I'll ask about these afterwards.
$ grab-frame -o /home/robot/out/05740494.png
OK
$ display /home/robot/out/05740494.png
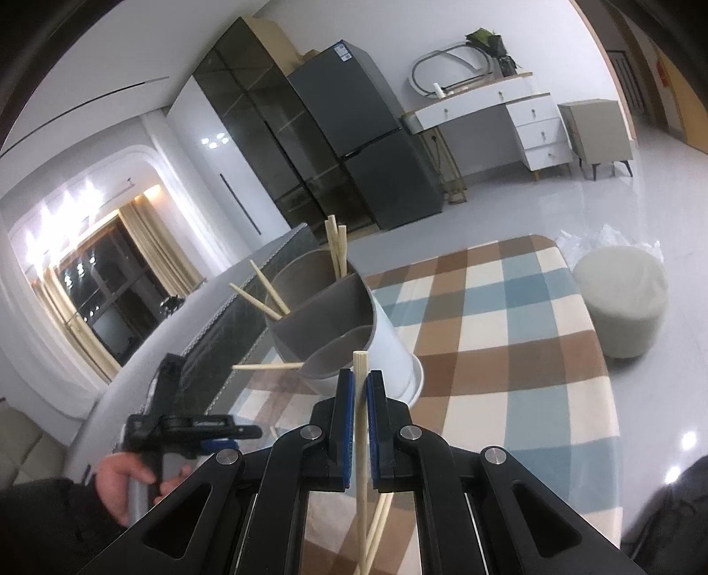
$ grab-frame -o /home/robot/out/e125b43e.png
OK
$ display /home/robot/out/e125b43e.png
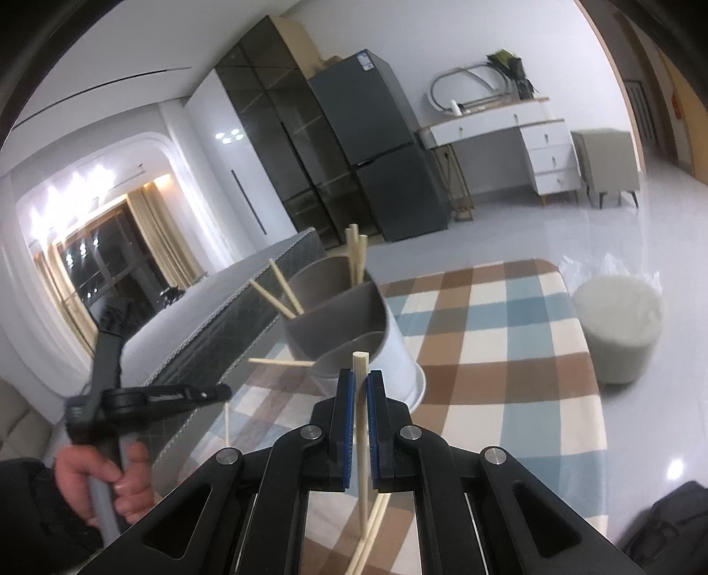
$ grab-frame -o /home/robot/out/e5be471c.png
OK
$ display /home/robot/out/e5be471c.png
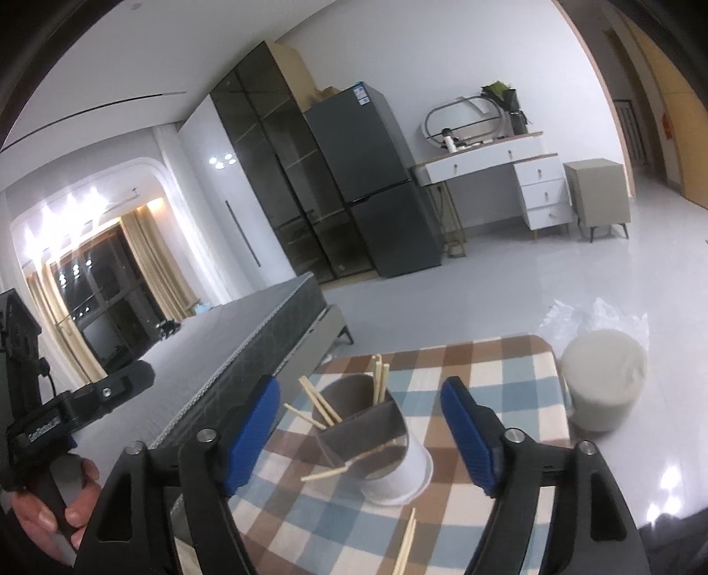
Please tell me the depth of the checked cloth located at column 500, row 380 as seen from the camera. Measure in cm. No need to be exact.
43cm.

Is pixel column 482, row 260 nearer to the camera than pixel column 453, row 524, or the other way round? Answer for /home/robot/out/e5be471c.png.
Pixel column 453, row 524.

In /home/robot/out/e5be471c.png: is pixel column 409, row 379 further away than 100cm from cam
No.

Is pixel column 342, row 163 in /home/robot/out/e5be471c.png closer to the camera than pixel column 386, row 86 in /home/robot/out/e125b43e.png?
No.

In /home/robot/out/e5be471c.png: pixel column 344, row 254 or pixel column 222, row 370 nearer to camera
Pixel column 222, row 370.

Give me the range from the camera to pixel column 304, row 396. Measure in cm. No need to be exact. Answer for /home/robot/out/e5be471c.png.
64cm.

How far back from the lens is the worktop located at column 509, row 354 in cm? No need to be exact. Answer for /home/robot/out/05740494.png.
27cm.

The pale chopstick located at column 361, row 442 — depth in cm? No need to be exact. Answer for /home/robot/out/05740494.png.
12cm.

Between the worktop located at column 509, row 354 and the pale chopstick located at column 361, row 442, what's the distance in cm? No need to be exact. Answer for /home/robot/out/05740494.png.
22cm.

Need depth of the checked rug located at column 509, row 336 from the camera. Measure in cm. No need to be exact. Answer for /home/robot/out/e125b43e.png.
32cm.

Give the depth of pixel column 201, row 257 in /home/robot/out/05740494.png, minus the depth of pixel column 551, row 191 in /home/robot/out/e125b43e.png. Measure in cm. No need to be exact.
213cm.

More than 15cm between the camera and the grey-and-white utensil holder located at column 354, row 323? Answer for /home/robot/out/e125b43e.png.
Yes.

